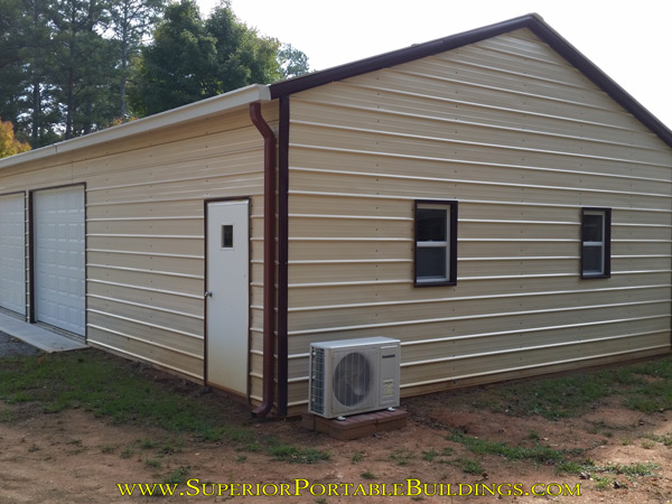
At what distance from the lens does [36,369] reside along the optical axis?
8710 mm

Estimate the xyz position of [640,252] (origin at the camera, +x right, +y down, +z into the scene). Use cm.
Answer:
(431, 1, 998)

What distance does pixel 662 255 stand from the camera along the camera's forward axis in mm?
10329

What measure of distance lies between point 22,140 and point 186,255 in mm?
33012

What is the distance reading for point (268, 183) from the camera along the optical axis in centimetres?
646

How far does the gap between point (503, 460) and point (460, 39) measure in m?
4.74

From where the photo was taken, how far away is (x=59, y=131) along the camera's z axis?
3831 centimetres

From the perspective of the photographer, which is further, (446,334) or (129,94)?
(129,94)

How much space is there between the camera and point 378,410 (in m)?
6.45

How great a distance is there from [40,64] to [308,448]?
34555 mm

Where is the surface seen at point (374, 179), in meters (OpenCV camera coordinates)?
(0.39, -0.74, 7.14)

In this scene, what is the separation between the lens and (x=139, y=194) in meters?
8.98

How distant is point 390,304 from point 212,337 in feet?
6.45

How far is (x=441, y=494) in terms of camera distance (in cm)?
480

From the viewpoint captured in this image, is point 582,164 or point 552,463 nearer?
point 552,463

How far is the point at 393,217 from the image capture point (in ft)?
23.9

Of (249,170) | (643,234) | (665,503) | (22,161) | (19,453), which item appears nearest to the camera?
(665,503)

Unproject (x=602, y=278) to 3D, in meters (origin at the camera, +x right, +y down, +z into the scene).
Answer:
(3.56, 0.35, 9.41)

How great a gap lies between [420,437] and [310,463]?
4.04ft

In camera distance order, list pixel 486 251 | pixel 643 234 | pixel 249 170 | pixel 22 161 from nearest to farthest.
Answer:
pixel 249 170 → pixel 486 251 → pixel 643 234 → pixel 22 161

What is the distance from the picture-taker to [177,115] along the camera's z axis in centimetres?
743

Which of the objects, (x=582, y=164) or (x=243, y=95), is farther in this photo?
(x=582, y=164)

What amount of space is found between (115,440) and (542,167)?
5949 millimetres
